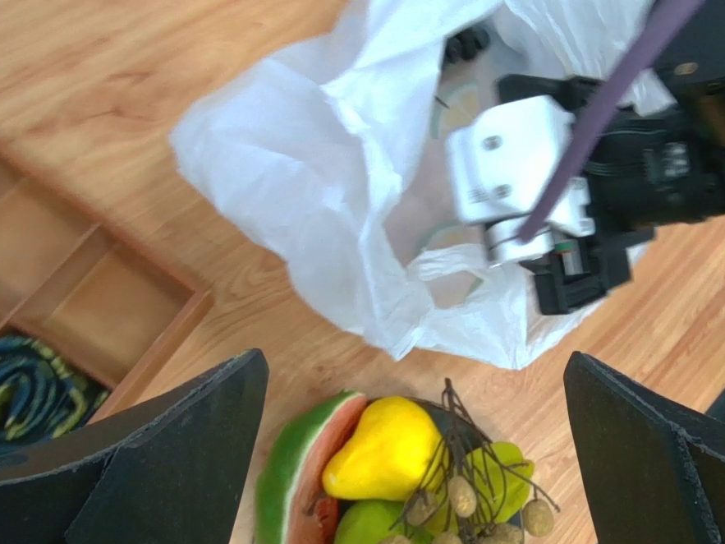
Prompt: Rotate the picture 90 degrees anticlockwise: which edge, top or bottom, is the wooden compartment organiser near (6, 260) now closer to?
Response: Bottom.

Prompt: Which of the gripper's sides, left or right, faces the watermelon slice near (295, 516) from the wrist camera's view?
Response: Left.

